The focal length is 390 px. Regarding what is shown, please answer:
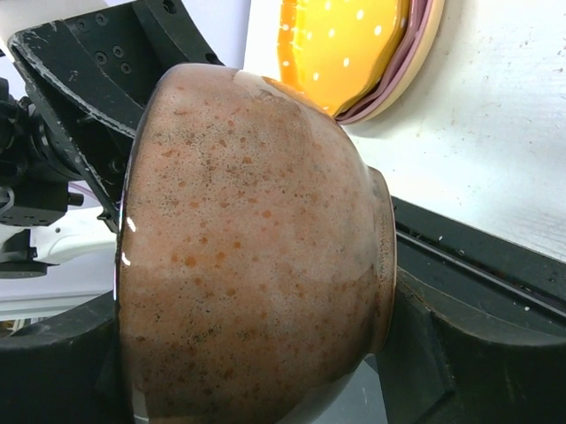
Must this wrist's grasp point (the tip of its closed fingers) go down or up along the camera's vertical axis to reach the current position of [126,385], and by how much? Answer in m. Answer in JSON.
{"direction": "down", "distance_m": 0.018}

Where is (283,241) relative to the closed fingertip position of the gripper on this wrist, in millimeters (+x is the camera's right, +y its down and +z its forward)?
(2, -11, -62)

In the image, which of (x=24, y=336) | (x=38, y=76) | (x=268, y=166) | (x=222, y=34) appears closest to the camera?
(x=24, y=336)

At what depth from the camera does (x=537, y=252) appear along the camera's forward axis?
242 mm

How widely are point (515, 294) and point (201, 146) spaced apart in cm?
25.3

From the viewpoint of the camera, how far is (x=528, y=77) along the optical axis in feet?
0.808

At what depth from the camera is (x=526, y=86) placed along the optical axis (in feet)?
0.813

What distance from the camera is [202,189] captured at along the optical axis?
0.276 feet

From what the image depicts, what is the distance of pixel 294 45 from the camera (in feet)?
1.396

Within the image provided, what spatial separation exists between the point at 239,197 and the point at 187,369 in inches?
1.50

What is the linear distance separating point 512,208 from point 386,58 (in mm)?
146

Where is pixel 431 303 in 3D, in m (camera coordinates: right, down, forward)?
(0.036, 0.022, 0.092)

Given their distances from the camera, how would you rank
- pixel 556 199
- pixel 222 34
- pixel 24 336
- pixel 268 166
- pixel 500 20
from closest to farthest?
pixel 24 336, pixel 268 166, pixel 556 199, pixel 500 20, pixel 222 34

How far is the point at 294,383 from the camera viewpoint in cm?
8.8

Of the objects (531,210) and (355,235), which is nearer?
(355,235)

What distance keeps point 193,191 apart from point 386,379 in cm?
8.0

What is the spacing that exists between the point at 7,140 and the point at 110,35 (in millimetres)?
98

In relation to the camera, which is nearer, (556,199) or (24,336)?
(24,336)

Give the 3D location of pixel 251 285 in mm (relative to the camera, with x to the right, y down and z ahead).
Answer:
(-7, 16, 83)

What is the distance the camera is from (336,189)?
0.096 meters

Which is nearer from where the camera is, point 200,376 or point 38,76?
point 200,376

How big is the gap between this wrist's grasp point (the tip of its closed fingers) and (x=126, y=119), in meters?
0.081

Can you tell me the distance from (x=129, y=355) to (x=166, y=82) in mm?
65

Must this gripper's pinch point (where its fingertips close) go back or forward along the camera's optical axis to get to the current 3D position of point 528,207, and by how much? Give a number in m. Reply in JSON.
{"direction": "forward", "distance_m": 0.097}

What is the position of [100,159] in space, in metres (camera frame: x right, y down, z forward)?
(-0.080, -0.023, 0.169)

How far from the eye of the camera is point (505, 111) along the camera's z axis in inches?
10.27

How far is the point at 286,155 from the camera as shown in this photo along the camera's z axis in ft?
0.305
